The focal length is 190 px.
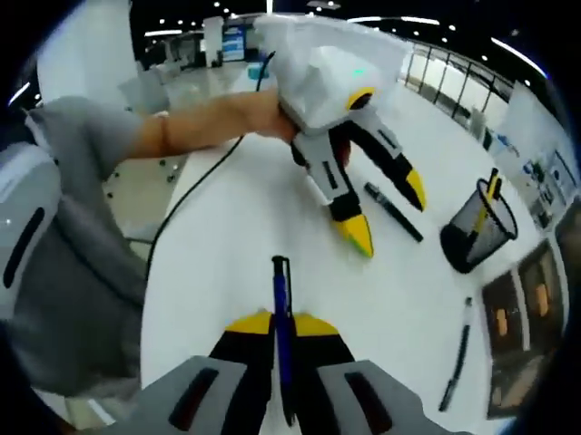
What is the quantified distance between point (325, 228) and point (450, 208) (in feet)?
0.789

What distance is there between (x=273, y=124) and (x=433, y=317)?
0.267 meters

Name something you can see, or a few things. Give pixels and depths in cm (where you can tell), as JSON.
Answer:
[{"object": "black pen", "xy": [391, 211], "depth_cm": 21.8}, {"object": "cup", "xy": [479, 231]}]

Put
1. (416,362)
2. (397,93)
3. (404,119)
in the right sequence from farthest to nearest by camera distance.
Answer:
1. (397,93)
2. (404,119)
3. (416,362)

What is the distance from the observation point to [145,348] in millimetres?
121

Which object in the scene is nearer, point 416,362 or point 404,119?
point 416,362

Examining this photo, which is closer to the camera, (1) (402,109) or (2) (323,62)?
(2) (323,62)

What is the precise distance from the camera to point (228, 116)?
215mm

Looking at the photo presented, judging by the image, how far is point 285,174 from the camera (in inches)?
10.15

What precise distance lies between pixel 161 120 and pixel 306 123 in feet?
0.961

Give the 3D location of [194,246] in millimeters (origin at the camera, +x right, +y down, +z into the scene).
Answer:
(-97, 23, 191)

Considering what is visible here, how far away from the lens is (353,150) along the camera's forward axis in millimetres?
303

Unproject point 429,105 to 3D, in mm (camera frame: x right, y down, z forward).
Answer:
(852, -703, 723)

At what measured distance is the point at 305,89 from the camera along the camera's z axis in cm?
11.2

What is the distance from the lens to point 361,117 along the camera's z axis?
15.9 cm

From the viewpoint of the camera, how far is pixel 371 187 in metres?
0.237

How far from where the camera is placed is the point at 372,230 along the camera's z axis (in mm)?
208
